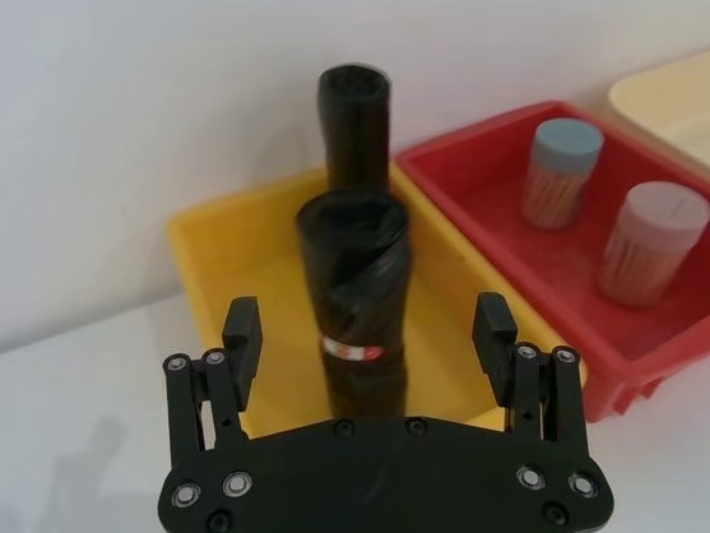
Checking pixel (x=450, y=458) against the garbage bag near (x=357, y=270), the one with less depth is pixel (x=450, y=458).
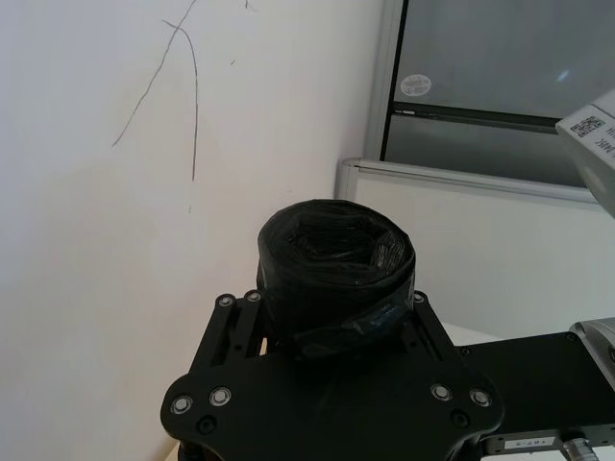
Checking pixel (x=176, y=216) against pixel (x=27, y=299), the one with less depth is pixel (x=27, y=299).
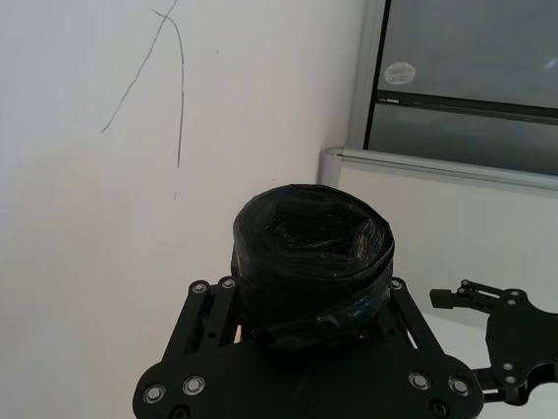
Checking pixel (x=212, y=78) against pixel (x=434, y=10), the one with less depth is pixel (x=212, y=78).
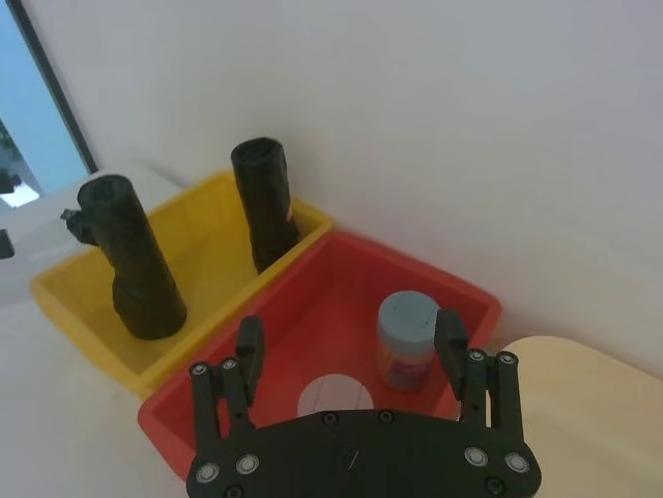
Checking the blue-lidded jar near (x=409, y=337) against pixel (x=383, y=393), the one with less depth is the blue-lidded jar near (x=409, y=337).
